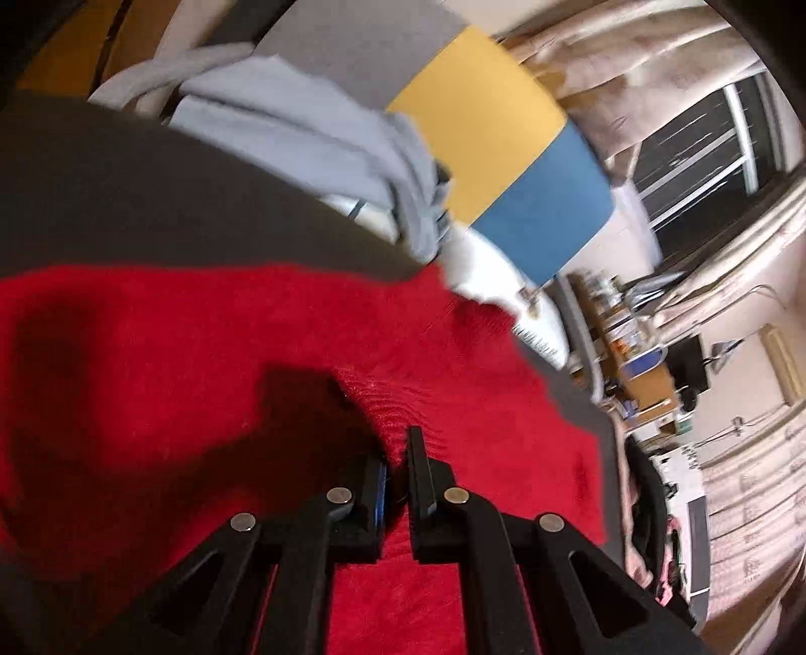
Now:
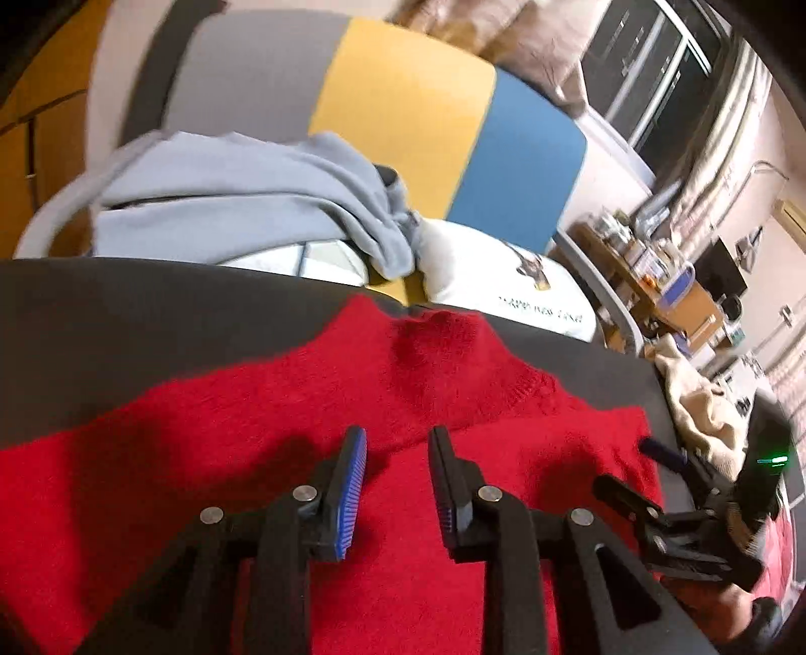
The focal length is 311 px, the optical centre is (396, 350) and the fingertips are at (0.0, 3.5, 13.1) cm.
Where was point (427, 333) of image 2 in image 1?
[473, 314]
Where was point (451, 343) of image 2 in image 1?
[484, 329]
